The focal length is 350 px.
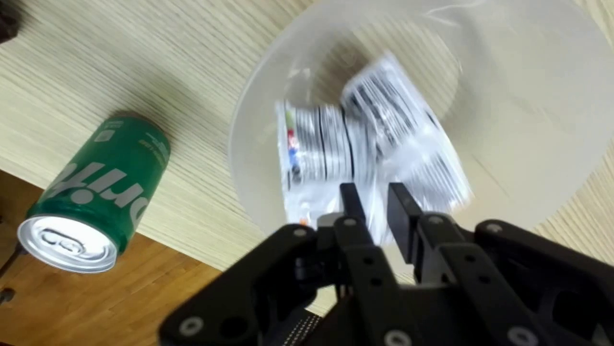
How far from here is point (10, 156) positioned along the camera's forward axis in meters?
0.307

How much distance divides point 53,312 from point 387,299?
96.75 inches

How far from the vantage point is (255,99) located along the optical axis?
7.41 inches

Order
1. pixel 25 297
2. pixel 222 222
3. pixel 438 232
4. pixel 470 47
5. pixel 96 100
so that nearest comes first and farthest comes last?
pixel 438 232, pixel 470 47, pixel 96 100, pixel 222 222, pixel 25 297

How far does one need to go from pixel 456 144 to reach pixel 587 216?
0.181 metres

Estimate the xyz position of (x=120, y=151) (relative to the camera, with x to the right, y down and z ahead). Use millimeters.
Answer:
(-125, -15, 233)

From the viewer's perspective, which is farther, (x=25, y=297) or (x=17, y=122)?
(x=25, y=297)

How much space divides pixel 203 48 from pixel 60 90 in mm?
119

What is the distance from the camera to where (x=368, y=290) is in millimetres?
87

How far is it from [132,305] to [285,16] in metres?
2.063

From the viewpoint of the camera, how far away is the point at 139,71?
25.1cm

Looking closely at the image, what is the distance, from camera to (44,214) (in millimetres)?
187

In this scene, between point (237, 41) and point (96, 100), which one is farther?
point (96, 100)

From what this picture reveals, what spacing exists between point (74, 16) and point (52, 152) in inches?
5.20

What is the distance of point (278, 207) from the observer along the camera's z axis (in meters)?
0.232

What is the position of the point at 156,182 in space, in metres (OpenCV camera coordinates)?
(-0.111, 0.007, 0.257)

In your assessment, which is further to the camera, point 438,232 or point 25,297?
point 25,297

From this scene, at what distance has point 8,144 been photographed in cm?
29.9

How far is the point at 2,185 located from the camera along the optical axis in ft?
4.326

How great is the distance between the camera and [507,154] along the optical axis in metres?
0.260

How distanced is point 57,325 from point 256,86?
8.289ft

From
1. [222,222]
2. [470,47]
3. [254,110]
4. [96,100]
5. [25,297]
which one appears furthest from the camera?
[25,297]

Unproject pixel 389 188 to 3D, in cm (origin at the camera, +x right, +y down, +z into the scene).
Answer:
(3.8, 0.7, 16.9)
